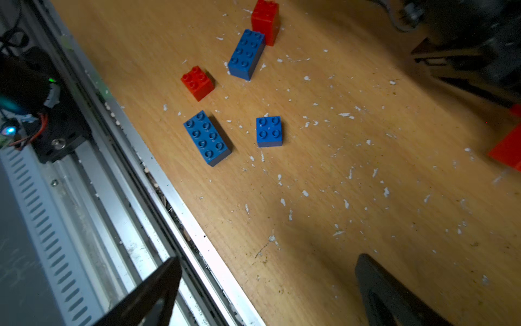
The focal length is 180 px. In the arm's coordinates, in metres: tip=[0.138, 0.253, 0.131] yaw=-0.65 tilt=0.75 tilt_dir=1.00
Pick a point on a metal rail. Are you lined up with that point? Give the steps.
Metal rail: pixel (180, 215)
Where the gripper would land if lowered vertically: (272, 239)
Gap right in the picture ≈ -0.119 m
Gap up in the picture ≈ 0.025 m
Picture right, in the arm's axes = (cos(yaw), sin(yaw)) = (cos(-0.65), sin(-0.65)) = (0.796, -0.605)
Picture up, in the arm's axes = (-sin(yaw), cos(yaw)) = (0.605, 0.796)
Move = gap right · picture right + gap up · picture up = -0.119 · (0.796, -0.605) + 0.025 · (0.605, 0.796) = (-0.080, 0.092) m
Goal = tip + move = (0.138, 0.253) + (-0.080, 0.092) = (0.058, 0.345) m
Length of the move = √((-0.080)² + 0.092²) = 0.122 m
Lined up (within 0.02 m)? 0.122 ≥ 0.02, so no
